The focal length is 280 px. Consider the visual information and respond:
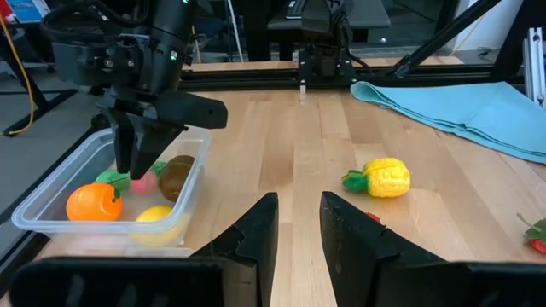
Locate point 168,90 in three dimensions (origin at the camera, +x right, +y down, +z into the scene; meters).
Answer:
(-0.101, -0.062, 0.261)

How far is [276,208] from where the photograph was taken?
0.303 feet

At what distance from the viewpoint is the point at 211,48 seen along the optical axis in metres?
2.54

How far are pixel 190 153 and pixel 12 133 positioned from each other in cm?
254.0

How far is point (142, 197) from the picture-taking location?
364mm

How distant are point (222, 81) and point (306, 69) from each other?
0.19 metres

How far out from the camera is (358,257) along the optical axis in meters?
0.07

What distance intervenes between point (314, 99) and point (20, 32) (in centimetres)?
369.4

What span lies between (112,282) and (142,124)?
0.26 meters

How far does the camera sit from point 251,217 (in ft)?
0.26

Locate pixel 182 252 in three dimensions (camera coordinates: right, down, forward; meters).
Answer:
(-0.098, 0.102, 0.290)

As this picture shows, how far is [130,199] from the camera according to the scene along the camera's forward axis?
363 millimetres

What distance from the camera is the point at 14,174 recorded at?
170.3 cm

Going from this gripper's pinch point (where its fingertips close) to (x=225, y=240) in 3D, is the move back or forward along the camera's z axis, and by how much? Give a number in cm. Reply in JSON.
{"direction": "back", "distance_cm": 4.2}

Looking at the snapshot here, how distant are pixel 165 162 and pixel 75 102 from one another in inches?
105.57

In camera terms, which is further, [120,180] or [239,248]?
[120,180]

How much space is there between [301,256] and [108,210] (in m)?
0.22

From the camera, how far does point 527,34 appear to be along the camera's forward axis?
19.73 inches

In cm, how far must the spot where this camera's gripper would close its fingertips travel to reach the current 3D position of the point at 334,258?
2.9

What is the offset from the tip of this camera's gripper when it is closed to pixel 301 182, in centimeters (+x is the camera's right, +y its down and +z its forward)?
(2.5, 1.6, 26.7)

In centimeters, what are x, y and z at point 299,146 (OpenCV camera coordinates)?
(3.9, -1.6, 44.3)

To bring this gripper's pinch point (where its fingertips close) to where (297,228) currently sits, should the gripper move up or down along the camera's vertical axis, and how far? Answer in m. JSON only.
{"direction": "down", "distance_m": 0.064}

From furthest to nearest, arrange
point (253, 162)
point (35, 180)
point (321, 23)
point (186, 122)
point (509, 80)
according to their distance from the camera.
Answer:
point (35, 180) > point (509, 80) > point (321, 23) > point (253, 162) > point (186, 122)

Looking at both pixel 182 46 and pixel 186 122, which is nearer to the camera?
pixel 186 122

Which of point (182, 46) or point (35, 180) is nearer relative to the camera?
point (182, 46)

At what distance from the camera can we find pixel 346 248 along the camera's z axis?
0.246 feet

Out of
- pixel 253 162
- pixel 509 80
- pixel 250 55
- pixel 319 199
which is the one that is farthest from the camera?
pixel 250 55
